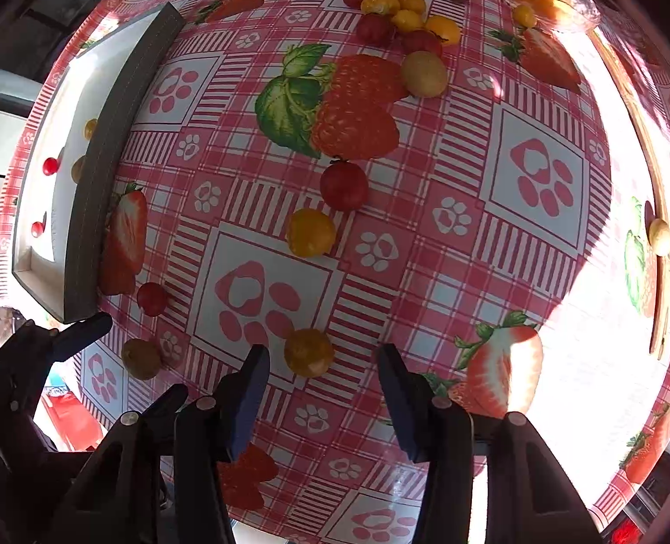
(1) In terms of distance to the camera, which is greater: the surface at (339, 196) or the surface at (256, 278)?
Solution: The surface at (256, 278)
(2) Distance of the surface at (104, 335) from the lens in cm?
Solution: 13.9 cm
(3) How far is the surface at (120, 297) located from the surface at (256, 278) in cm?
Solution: 11.6 cm
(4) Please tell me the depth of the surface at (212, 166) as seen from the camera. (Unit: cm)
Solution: 13.6 cm
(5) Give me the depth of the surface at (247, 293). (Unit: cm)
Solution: 13.3 cm
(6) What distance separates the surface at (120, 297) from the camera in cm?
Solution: 14.9 cm
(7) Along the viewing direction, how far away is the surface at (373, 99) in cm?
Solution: 12.3 cm
